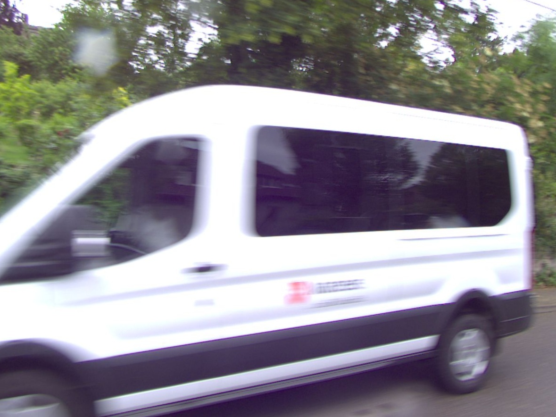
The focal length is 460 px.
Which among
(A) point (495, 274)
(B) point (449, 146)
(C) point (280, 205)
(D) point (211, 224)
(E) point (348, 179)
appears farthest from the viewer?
(A) point (495, 274)

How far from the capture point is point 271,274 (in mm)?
3171

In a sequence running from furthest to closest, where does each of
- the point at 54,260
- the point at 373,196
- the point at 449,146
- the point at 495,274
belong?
the point at 495,274 → the point at 449,146 → the point at 373,196 → the point at 54,260

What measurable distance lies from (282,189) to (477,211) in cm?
217

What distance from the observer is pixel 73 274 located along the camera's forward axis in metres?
2.46

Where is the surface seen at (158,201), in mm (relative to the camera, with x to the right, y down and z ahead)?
(-758, -44, 2885)

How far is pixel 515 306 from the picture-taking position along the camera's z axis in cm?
471

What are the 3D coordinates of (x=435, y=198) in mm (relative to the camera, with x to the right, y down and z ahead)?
(1333, -79, 4141)

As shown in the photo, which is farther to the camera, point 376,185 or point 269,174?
point 376,185

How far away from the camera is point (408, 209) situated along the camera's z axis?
12.9ft

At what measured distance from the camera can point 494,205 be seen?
4.63 meters

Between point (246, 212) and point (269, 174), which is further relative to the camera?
point (269, 174)

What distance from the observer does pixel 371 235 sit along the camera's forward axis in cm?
368

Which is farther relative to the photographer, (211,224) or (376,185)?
(376,185)

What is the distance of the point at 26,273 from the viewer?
231 cm

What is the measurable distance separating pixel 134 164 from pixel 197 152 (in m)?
0.42

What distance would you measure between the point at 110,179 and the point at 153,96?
2.96 ft

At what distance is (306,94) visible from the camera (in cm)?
347

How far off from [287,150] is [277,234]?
2.02 feet

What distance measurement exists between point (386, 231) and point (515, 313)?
191 centimetres

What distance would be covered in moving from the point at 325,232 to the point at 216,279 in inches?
36.2

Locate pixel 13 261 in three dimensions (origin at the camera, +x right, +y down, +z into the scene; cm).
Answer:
(-138, 26, 229)

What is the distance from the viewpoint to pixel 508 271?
4752mm
